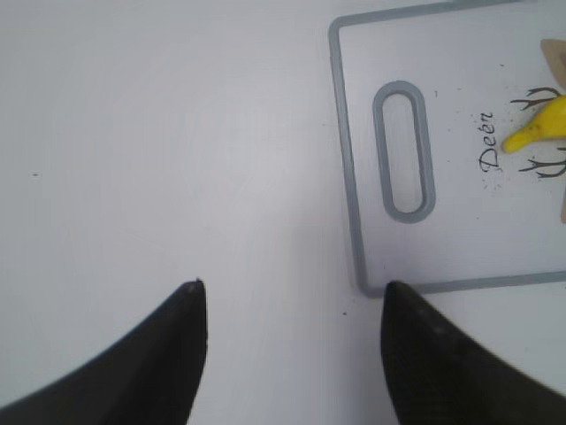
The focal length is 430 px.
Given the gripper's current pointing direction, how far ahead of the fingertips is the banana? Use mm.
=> 213 mm from the fingertips.
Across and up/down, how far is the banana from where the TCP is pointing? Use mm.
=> Roughly 186 mm to the right and 13 mm up.
